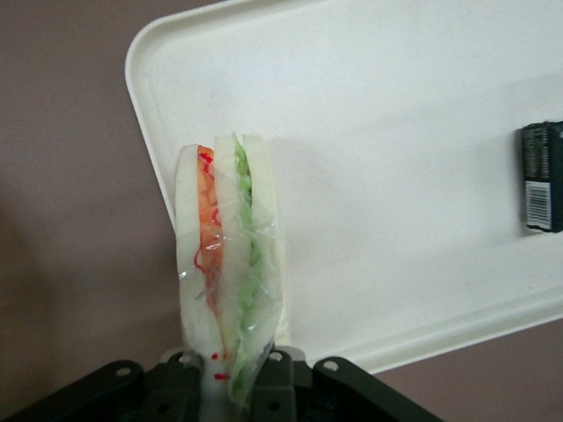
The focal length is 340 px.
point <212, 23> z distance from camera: 8.6 inches.
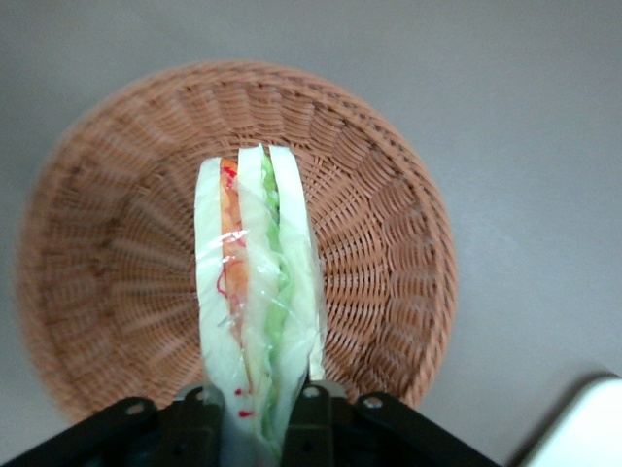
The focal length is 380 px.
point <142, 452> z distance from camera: 4.0 inches.
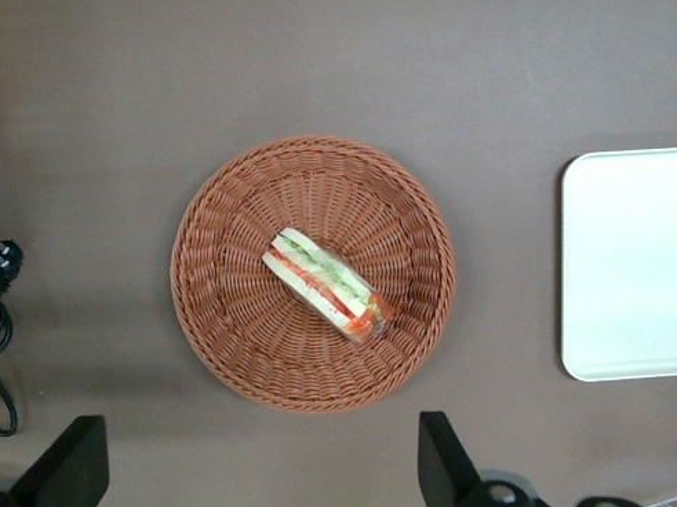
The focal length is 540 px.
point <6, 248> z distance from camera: 22.8 inches.
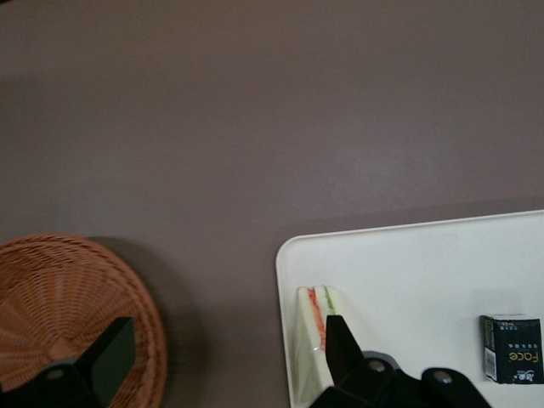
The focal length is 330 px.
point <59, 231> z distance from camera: 17.4 inches.
